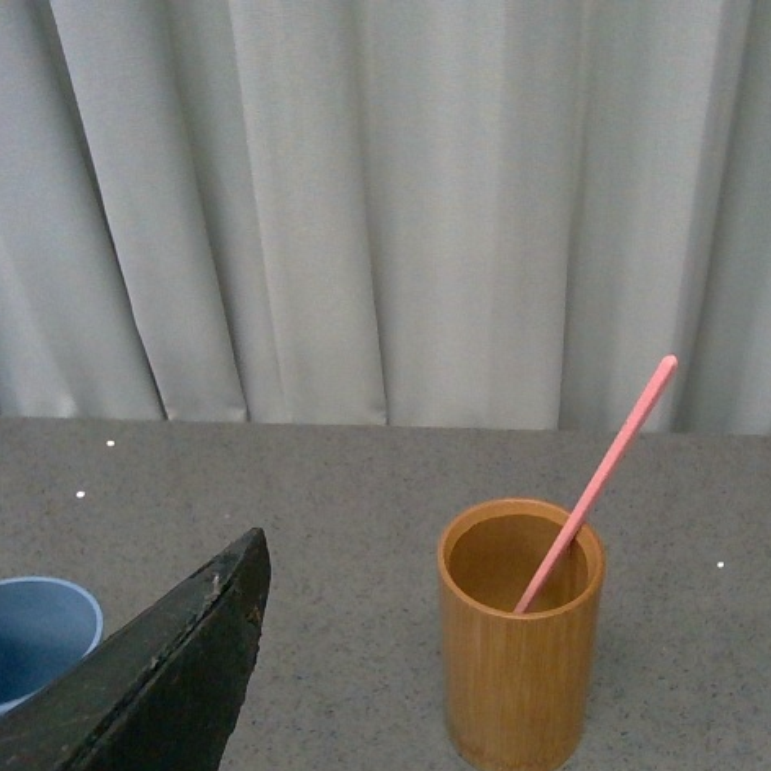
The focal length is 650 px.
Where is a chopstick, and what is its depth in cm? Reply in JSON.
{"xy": [600, 481], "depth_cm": 32.2}
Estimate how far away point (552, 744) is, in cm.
33.6
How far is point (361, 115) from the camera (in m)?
0.523
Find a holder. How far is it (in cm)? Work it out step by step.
Pixel: (518, 670)
Endpoints: (443, 638), (593, 638)
Apparent size = 593 - 443 = 150 px
Actual size ≈ 7.2 cm
Depth = focal length · actual size / apparent size = 650 · 7.2 / 150 = 31.2 cm
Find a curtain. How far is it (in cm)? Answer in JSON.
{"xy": [438, 196], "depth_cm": 54.3}
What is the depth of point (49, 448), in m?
0.613
